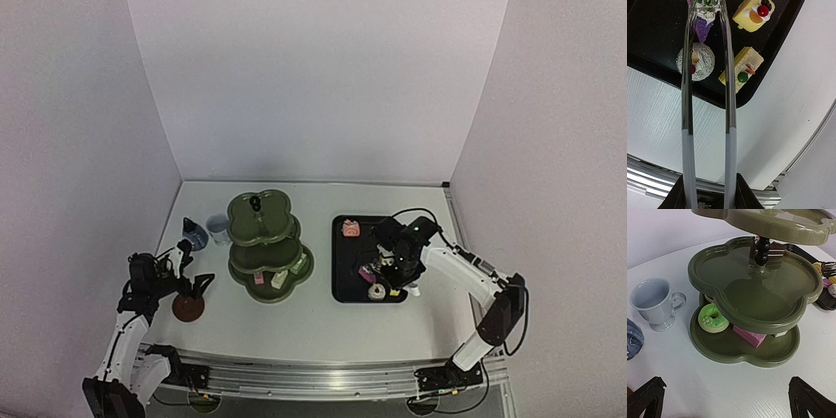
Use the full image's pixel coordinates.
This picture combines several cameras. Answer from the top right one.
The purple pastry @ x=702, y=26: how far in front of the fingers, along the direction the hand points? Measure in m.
0.136 m
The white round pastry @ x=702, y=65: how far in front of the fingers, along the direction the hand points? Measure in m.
0.131 m
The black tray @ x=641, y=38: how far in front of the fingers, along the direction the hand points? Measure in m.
0.155 m
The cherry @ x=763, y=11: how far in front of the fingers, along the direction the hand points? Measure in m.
0.117 m
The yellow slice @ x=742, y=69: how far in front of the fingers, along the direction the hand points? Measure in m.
0.133 m
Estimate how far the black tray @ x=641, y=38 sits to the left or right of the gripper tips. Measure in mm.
Left by 102 mm
